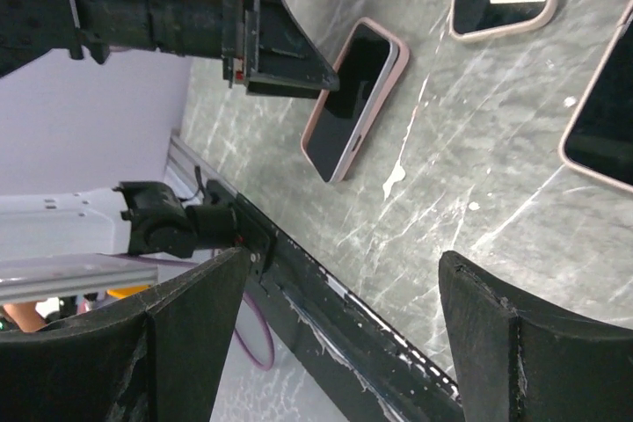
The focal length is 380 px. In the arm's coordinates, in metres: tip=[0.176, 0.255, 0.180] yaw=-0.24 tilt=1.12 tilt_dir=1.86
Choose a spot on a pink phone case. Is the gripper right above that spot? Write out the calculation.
Pink phone case: pixel (403, 59)
Where the gripper would land: (523, 239)
Offset right in the picture ≈ -0.098 m
Offset up in the picture ≈ 0.153 m
Picture right, in the arm's axes = (cos(yaw), sin(yaw)) = (cos(-0.24), sin(-0.24)) = (0.971, -0.238)
Picture up, in the arm's axes = (-sin(yaw), cos(yaw)) = (0.238, 0.971)
Move = offset right * picture right + offset up * picture up = -0.098 * (0.971, -0.238) + 0.153 * (0.238, 0.971) = (-0.059, 0.172) m
New position = tip + move = (0.176, 0.255) + (-0.059, 0.172) = (0.117, 0.427) m
Length of the move = sqrt((-0.059)^2 + 0.172^2) = 0.182 m
Lined up (within 0.02 m)? 0.182 >= 0.02, so no
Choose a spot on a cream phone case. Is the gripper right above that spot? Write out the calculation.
Cream phone case: pixel (540, 21)
Where the gripper would land: (523, 239)
Offset right in the picture ≈ 0.017 m
Offset up in the picture ≈ 0.144 m
Picture right, in the arm's axes = (cos(yaw), sin(yaw)) = (cos(-0.24), sin(-0.24)) = (0.971, -0.238)
Picture up, in the arm's axes = (-sin(yaw), cos(yaw)) = (0.238, 0.971)
Move = offset right * picture right + offset up * picture up = 0.017 * (0.971, -0.238) + 0.144 * (0.238, 0.971) = (0.051, 0.136) m
New position = tip + move = (0.176, 0.255) + (0.051, 0.136) = (0.227, 0.391) m
Length of the move = sqrt(0.051^2 + 0.136^2) = 0.145 m
Lined up (within 0.02 m)? 0.145 >= 0.02, so no
